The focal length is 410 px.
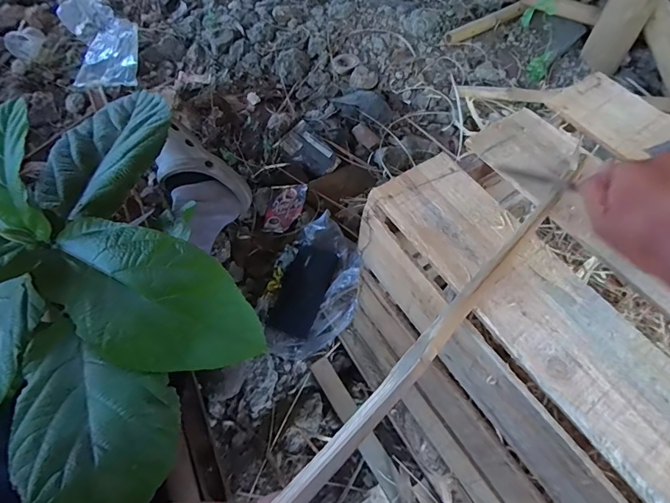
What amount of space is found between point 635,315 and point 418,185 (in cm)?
53.7

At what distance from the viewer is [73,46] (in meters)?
0.975

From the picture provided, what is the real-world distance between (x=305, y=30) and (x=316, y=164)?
43.5 cm

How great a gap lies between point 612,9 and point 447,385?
3.136 ft

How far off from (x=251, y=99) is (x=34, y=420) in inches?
31.25

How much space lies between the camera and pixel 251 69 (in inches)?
39.04

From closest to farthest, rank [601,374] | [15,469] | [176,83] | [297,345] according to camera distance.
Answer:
[601,374] → [15,469] → [297,345] → [176,83]

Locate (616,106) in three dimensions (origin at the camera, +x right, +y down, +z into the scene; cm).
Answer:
(31.3, -16.2, 44.2)

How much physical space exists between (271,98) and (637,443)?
0.920m

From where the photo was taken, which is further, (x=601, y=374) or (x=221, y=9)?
(x=221, y=9)

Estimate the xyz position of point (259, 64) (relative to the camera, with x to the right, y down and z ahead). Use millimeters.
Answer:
(-191, -478, 995)

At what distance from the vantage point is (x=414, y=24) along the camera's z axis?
1057 millimetres

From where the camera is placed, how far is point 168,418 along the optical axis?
39.4cm

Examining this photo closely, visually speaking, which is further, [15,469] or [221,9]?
[221,9]

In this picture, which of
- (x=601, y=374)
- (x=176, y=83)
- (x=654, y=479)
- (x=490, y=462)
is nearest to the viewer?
(x=654, y=479)

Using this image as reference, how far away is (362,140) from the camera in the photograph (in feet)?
3.015

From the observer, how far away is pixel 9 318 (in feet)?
1.309

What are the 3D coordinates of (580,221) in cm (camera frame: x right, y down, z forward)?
(21.9, -2.8, 36.5)

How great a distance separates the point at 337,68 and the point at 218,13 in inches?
14.69

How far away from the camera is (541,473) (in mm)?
360

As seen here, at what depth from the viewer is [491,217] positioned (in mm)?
375

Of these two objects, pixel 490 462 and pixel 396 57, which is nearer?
pixel 490 462

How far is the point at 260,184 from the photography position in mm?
849
